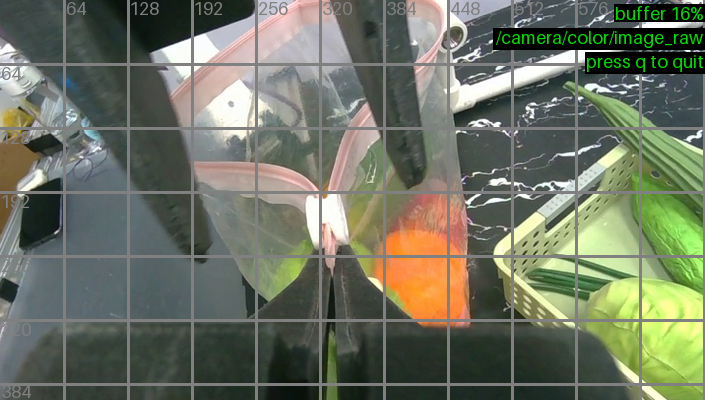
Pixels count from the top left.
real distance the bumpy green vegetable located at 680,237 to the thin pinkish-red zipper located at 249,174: 396 mm
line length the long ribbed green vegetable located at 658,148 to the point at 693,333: 168 mm
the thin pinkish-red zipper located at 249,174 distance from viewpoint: 141 mm
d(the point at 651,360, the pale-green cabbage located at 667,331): 22 mm
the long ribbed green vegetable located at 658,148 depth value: 369 mm
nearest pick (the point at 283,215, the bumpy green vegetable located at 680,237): the point at 283,215
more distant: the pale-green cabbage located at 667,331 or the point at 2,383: the point at 2,383
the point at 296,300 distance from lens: 93 mm
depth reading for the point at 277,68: 213 mm
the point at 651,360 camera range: 285 mm
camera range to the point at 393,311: 88 mm
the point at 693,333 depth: 278 mm
